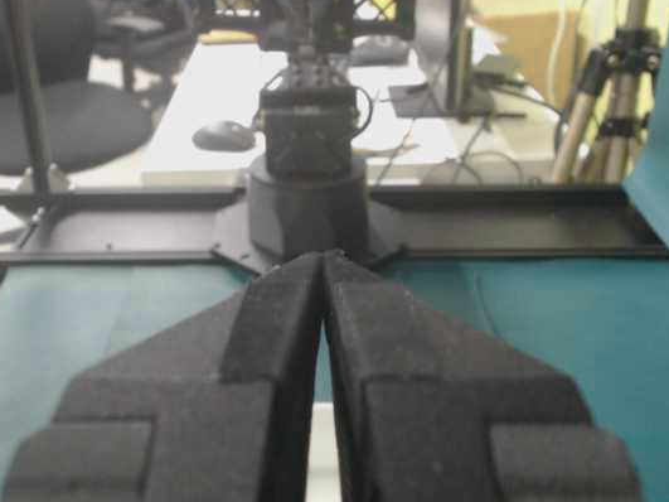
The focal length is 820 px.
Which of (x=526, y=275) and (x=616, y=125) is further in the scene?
(x=616, y=125)

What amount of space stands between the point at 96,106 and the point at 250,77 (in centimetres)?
103.9

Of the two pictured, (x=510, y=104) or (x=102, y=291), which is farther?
(x=510, y=104)

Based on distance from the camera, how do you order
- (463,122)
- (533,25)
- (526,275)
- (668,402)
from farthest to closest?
1. (533,25)
2. (463,122)
3. (526,275)
4. (668,402)

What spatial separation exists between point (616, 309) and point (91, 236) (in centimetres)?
59.8

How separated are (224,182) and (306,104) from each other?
1.757 feet

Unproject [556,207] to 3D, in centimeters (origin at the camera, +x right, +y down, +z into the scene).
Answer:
(28.1, -5.5, 104.9)

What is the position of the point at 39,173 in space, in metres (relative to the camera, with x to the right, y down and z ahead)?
(-0.389, -0.102, 1.069)

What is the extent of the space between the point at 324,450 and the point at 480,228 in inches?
19.68

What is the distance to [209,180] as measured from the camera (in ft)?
4.528

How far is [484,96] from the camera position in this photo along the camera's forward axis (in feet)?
5.597

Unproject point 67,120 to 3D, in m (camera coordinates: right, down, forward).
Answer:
(-0.855, -0.418, 2.602)

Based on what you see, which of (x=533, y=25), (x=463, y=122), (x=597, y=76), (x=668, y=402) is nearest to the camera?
(x=668, y=402)

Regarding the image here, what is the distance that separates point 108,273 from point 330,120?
28.7 cm

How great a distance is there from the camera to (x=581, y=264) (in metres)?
0.902

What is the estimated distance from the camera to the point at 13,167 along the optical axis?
222.6 centimetres

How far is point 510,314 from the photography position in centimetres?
81.3

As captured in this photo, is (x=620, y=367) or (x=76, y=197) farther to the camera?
(x=76, y=197)

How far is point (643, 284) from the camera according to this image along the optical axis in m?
0.859

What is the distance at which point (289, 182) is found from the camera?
2.847 feet

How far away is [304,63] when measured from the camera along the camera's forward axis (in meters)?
0.859

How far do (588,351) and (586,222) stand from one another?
0.955 feet

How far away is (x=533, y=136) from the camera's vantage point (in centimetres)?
149.3
